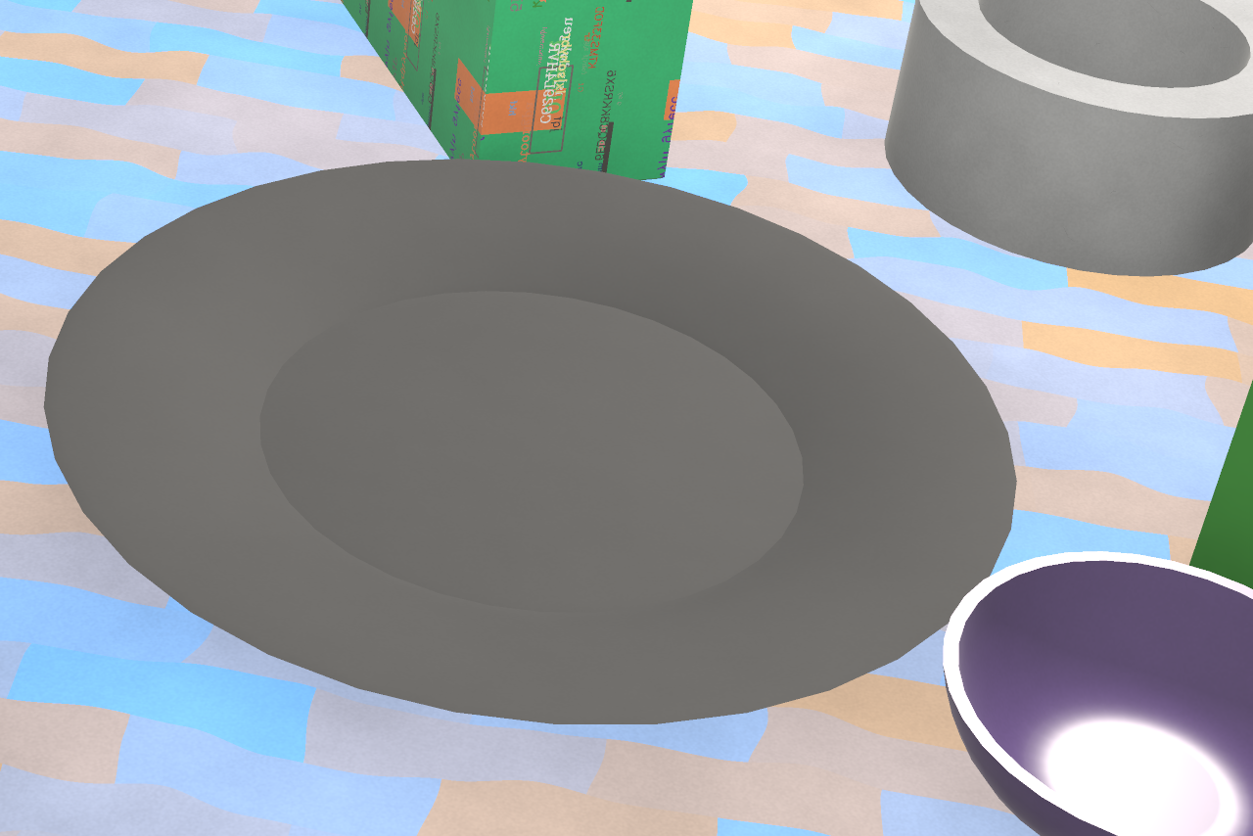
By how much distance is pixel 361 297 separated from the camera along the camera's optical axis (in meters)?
0.561

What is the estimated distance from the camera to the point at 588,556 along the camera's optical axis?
492mm

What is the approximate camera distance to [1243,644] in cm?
47.3

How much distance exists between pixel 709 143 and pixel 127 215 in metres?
0.168

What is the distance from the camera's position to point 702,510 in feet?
1.676

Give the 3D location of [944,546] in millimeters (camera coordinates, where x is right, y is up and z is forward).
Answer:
(67, -27, 496)

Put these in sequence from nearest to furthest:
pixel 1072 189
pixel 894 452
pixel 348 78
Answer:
1. pixel 894 452
2. pixel 1072 189
3. pixel 348 78

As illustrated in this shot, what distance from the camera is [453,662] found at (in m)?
0.446

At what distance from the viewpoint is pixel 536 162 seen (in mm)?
619

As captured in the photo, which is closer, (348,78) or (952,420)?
(952,420)

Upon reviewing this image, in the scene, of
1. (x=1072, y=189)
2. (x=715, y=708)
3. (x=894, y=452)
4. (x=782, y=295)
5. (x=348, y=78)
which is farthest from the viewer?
(x=348, y=78)

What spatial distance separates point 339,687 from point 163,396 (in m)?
0.089

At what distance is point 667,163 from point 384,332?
128mm

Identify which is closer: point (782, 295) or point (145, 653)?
point (145, 653)

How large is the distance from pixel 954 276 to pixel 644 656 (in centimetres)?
19.9

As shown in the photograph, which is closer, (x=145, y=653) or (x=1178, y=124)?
(x=145, y=653)

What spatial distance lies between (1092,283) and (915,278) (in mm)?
50

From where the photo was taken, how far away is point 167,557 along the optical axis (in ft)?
1.501

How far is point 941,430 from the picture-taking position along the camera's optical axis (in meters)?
0.533

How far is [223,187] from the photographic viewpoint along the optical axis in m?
0.605

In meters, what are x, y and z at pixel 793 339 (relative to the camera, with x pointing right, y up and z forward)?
(0.040, 0.019, 0.563)

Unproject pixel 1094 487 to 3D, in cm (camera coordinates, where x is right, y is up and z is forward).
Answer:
(10.9, -1.6, 54.6)

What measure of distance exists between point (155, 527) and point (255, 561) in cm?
2.1
